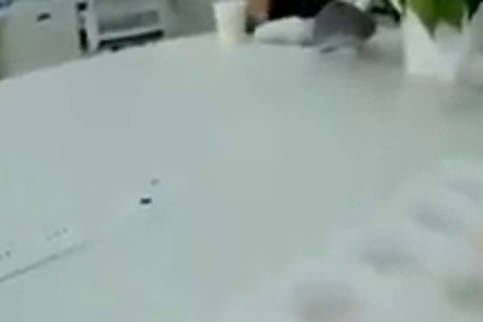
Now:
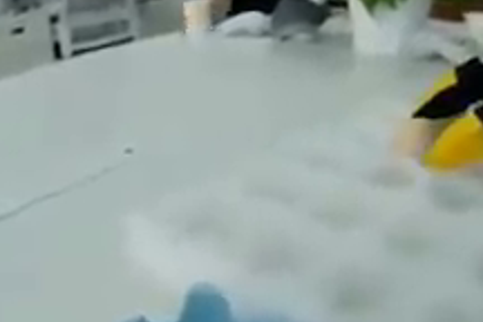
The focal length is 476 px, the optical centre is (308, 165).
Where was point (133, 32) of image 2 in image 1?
[162, 26]
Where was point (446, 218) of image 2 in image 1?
out of view
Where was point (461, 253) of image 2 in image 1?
out of view
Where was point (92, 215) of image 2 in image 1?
[95, 298]
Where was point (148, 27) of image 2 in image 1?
[179, 23]
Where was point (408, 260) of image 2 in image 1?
out of view
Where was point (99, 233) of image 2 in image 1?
out of view
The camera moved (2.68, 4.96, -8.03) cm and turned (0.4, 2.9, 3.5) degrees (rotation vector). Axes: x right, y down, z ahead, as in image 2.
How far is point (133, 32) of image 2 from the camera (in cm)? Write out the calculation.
Match in image 1: (162, 26)
Lens distortion: too large to triangulate
Estimated depth ≈ 268.5 cm
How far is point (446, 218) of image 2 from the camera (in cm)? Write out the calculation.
Match in image 1: out of view, so can't triangulate
Estimated depth ≈ 25.9 cm
